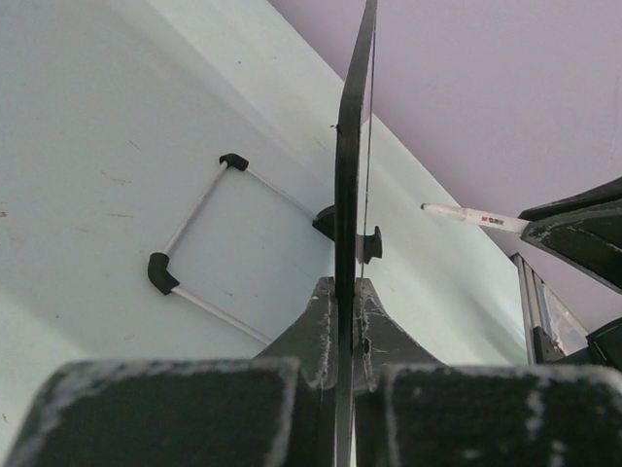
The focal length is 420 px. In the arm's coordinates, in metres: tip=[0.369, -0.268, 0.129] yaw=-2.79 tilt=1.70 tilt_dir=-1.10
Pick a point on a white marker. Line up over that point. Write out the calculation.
White marker: pixel (469, 216)
Going straight down, the gripper lands at: (186, 420)
Gap right in the image ≈ 0.104 m
Gap up in the image ≈ 0.127 m
Image right, in the arm's axes = (cos(yaw), sin(yaw)) = (cos(-2.79), sin(-2.79)) = (-0.939, -0.344)
Image up, in the arm's axes = (-sin(yaw), cos(yaw)) = (0.344, -0.939)
Move = gap right × image right + gap up × image up = 0.104 × (-0.939, -0.344) + 0.127 × (0.344, -0.939) = (-0.054, -0.155) m
Goal = tip + move = (0.369, -0.268) + (-0.054, -0.155) = (0.315, -0.423) m
Length of the move = √((-0.054)² + (-0.155)²) = 0.164 m
Already lined up (within 0.02 m)? 0.164 ≥ 0.02, so no
